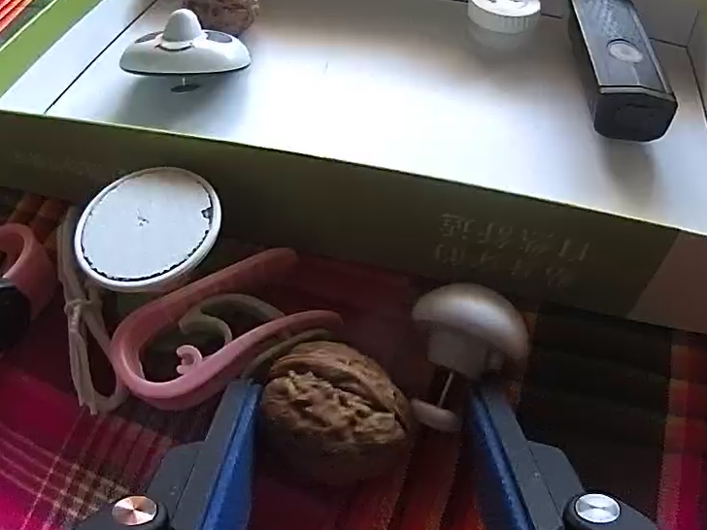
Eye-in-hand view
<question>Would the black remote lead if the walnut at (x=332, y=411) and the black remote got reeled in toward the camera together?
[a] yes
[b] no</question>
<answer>b</answer>
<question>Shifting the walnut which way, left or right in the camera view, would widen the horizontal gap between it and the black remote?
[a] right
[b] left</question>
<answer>b</answer>
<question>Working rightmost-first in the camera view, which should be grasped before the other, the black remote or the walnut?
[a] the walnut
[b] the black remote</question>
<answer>b</answer>
